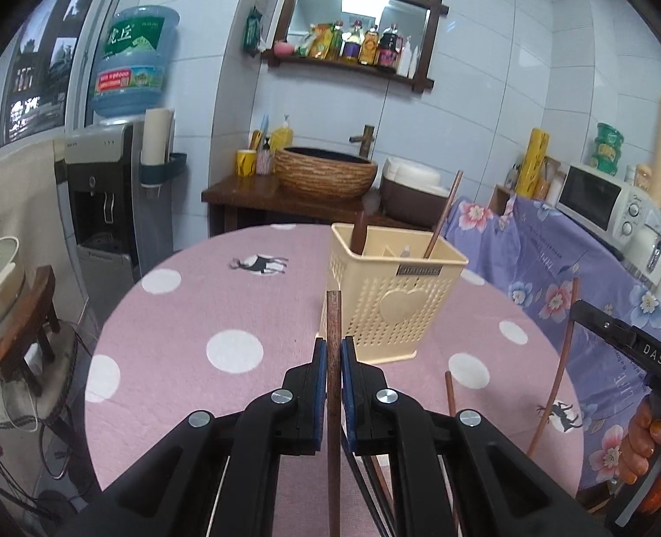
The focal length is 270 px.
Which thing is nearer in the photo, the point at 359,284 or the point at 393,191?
the point at 359,284

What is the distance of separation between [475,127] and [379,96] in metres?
0.492

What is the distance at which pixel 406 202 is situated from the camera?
784mm

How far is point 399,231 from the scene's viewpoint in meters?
0.300

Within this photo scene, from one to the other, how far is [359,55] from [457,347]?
1131mm

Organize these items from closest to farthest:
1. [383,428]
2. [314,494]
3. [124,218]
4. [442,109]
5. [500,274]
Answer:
[383,428]
[314,494]
[124,218]
[500,274]
[442,109]

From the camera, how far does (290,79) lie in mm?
977

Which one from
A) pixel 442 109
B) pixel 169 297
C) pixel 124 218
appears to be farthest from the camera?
pixel 442 109

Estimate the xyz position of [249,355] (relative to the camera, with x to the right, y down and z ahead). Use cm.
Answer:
(-9.6, 10.3, 29.4)

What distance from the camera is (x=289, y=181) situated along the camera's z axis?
33.64 inches

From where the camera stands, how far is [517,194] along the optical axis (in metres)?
1.008

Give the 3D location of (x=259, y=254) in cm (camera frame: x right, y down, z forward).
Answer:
(-13.7, -2.8, 50.1)

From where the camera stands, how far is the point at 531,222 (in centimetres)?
88.8

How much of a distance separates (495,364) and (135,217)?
0.967 meters

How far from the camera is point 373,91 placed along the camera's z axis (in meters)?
1.001

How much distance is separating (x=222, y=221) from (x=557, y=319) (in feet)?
4.156

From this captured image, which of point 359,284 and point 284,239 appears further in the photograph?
point 284,239

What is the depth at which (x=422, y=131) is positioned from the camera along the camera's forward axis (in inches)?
42.61

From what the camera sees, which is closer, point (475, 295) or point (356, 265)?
point (356, 265)

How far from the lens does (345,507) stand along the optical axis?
16.1cm

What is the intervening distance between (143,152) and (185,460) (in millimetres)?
816

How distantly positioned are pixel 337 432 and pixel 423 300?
7.88 inches

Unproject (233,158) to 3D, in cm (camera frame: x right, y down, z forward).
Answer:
(-40.2, -46.1, 99.6)
